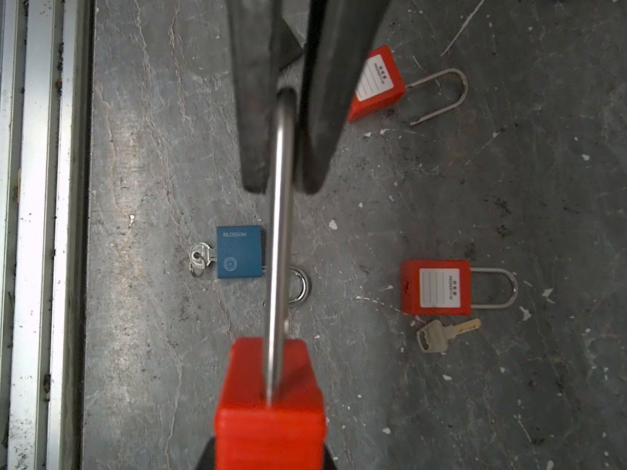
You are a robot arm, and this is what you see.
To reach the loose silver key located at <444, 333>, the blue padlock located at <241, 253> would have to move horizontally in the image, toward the right.
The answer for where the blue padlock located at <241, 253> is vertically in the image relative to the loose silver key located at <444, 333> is up.
